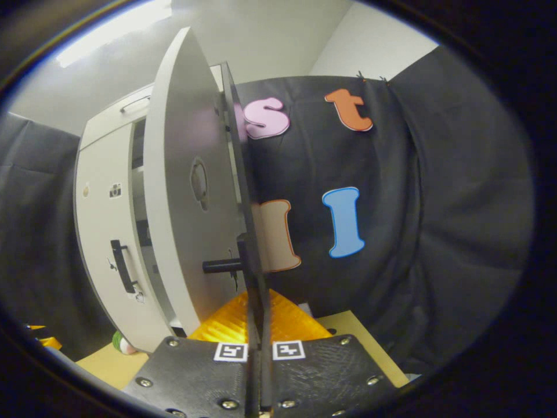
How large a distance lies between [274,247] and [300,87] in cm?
78.7

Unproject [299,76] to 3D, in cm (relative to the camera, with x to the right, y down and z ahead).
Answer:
(12.3, -72.4, 67.4)

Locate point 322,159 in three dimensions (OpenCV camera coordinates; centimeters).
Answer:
(16.9, -20.7, 66.0)

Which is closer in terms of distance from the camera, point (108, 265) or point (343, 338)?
point (343, 338)

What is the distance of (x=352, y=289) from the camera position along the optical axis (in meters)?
0.67

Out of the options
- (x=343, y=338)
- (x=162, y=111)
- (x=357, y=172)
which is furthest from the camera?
(x=357, y=172)

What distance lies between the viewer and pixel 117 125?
295mm

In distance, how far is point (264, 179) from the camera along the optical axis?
0.67 metres

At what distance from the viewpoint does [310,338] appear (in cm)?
6.9

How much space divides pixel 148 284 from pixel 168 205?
341 mm

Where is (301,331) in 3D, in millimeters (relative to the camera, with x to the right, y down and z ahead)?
(14, 72, 77)

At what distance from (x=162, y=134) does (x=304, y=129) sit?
677 millimetres

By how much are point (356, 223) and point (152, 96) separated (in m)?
0.71

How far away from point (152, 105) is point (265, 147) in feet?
2.02

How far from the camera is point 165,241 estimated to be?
7.9 centimetres

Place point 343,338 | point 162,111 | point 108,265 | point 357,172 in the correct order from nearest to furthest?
point 343,338
point 162,111
point 108,265
point 357,172

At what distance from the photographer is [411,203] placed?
0.64 m

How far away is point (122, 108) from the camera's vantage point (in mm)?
299

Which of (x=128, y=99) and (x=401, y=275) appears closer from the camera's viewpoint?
(x=128, y=99)

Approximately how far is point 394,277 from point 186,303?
2.864 feet

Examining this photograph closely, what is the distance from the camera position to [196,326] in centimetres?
7.9

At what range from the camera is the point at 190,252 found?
0.10 metres

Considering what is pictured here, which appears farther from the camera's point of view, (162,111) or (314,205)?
(314,205)
